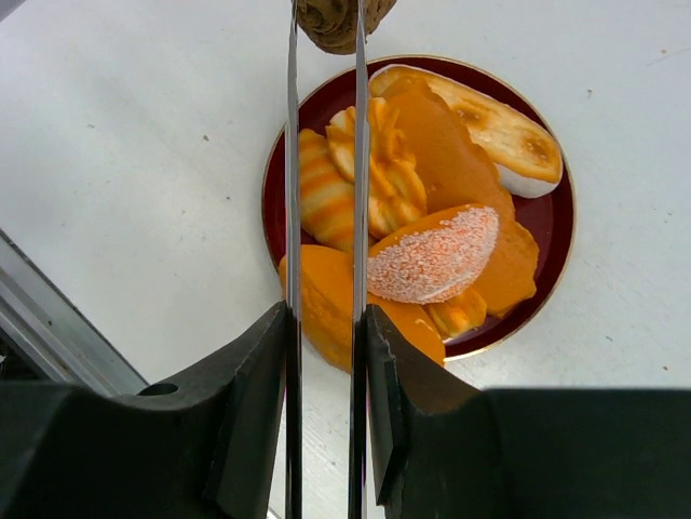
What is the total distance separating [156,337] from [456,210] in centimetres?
30.2

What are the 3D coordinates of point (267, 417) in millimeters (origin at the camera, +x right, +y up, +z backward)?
(-18, -34, -94)

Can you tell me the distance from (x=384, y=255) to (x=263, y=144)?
0.653 ft

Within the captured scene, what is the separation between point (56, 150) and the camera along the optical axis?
43.0 centimetres

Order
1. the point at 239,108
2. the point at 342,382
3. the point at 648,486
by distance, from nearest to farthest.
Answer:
the point at 648,486 < the point at 342,382 < the point at 239,108

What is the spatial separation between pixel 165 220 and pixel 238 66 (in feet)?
0.59

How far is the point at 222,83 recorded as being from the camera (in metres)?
0.44

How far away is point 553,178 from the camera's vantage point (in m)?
0.40

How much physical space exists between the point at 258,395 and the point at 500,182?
360 millimetres

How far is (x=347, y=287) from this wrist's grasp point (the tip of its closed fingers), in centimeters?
19.0

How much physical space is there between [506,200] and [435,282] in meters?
0.11

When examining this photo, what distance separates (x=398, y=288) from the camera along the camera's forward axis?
0.32 m

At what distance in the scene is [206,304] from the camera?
0.41m

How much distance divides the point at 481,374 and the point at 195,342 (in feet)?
0.91

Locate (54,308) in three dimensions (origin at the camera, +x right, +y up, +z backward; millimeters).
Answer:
(-287, -42, -413)

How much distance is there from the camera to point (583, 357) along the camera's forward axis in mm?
414

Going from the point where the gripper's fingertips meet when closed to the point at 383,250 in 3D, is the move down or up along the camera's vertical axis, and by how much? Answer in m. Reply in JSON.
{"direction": "up", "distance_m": 0.028}

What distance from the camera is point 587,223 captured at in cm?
43.1

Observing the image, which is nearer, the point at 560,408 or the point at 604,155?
the point at 560,408

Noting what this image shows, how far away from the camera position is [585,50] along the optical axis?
455mm

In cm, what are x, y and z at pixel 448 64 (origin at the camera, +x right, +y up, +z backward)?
(10.3, 20.2, -42.2)

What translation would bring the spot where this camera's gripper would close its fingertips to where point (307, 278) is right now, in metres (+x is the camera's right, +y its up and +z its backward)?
(-0.024, 0.007, -0.177)

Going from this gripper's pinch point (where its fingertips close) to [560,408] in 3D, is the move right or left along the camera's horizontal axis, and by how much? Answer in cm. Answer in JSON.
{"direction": "right", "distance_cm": 2.3}

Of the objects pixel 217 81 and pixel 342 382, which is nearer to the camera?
pixel 342 382

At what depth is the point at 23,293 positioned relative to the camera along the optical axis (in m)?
0.41

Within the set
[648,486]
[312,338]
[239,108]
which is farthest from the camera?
[239,108]

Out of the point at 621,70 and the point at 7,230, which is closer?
the point at 7,230
